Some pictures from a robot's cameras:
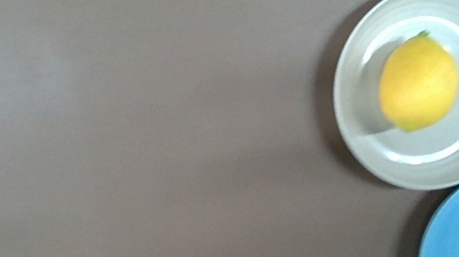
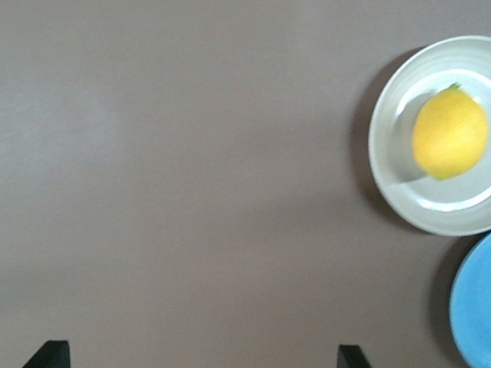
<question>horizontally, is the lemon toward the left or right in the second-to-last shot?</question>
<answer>Right.</answer>
